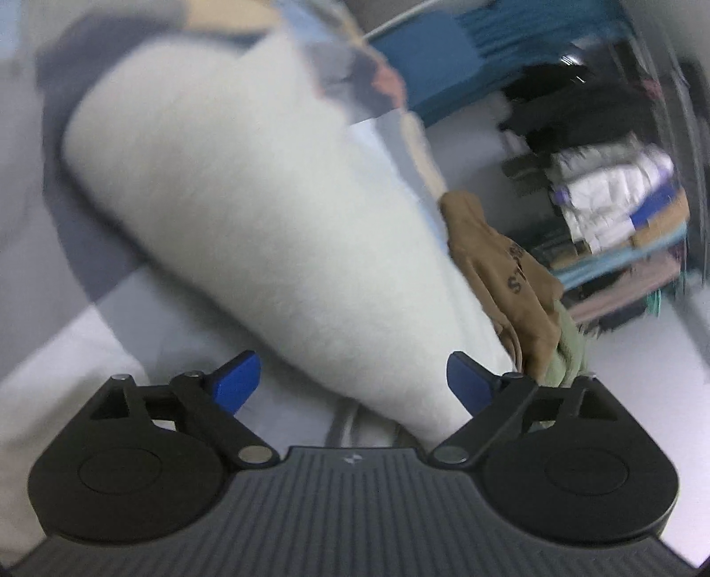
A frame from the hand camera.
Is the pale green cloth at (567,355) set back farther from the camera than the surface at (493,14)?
no
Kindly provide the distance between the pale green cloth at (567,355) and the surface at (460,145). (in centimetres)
184.8
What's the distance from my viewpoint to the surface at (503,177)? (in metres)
2.133
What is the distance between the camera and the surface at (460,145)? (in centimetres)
219.1
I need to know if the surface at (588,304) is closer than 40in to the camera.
no
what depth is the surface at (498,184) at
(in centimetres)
216.4
